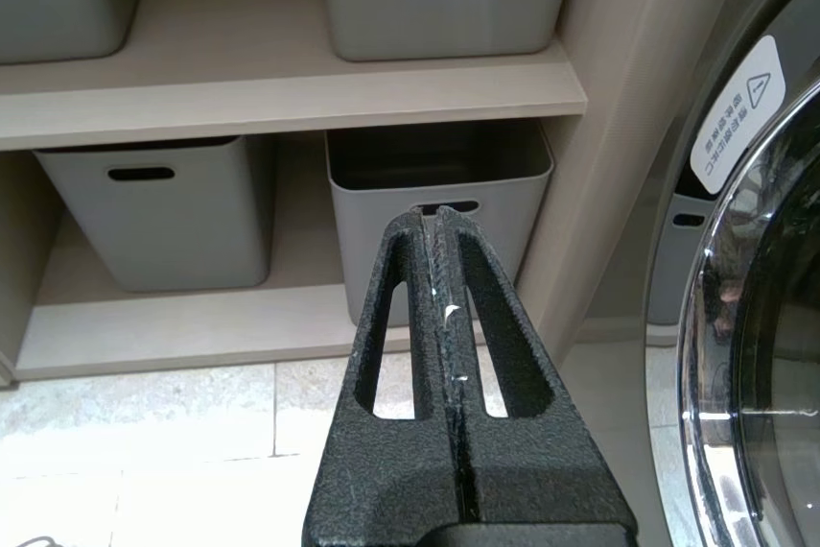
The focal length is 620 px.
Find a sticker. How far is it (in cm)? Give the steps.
Position in the image: (749, 100)
Endpoints: (696, 174), (778, 59)
Span in pixels = sqrt((778 - 696)^2 + (174 - 59)^2) = 141 px
True span: about 8.1 cm
Depth = focal length * true span / span in pixels = 620 * 8.1 / 141 = 35.6 cm
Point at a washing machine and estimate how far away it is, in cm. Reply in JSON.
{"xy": [818, 294], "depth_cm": 37.1}
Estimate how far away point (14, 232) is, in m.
0.873
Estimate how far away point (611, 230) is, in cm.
62.4
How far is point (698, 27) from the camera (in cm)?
44.9
